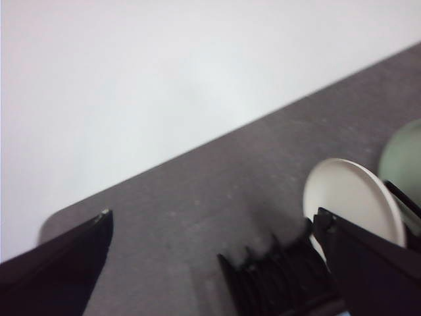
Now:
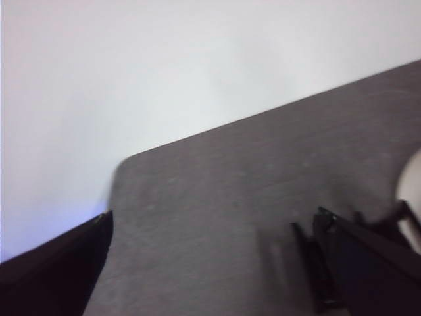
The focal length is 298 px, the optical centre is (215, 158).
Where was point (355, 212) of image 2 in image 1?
[274, 235]
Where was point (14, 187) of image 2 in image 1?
out of view
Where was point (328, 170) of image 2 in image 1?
[248, 199]
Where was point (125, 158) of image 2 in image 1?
[51, 215]
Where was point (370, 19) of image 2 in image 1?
[263, 65]
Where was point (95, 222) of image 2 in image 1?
on the gripper
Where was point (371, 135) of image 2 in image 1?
[280, 163]
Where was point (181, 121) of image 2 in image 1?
[106, 170]
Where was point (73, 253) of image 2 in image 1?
on the gripper
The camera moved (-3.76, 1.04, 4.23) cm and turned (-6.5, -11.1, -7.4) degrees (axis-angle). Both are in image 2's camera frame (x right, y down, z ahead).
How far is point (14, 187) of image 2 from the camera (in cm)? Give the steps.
Match in image 1: out of view, so can't triangulate
Depth ~ 97.4 cm
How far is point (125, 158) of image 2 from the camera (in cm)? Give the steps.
Match in image 1: (51, 215)
Lens distortion: small
Without the rotation = (51, 215) rotated by (6.5, 11.1, 7.4) degrees = (118, 161)
Disparity in x = 118 - 125 = -7 px, too small to triangulate
Depth ~ 91.9 cm
